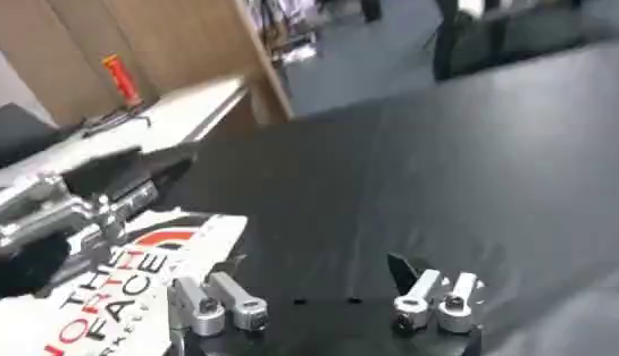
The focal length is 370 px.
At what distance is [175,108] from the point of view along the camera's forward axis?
1.239 metres

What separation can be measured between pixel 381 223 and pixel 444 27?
4.478 feet

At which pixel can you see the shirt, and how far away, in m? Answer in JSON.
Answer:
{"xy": [105, 299], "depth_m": 0.412}

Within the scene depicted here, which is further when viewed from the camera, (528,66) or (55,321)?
(528,66)

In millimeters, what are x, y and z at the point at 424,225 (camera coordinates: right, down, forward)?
(106, 44, 347)

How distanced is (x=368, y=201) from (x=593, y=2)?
3506mm

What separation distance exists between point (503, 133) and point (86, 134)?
4.872 feet

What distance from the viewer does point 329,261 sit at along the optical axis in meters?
0.354

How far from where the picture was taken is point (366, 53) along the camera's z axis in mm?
4044

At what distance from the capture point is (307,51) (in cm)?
485.0

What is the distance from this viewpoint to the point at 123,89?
1.504 meters

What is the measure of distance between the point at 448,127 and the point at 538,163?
13.6 cm

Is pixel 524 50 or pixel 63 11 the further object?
pixel 63 11

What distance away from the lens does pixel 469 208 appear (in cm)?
34.4

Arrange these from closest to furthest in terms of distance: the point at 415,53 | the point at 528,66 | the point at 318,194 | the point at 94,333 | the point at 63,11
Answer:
the point at 94,333 → the point at 318,194 → the point at 528,66 → the point at 63,11 → the point at 415,53

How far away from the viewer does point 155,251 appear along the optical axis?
0.482 meters

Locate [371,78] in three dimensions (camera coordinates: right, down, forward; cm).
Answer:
(55.9, -89.2, 333.1)

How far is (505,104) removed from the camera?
0.466m
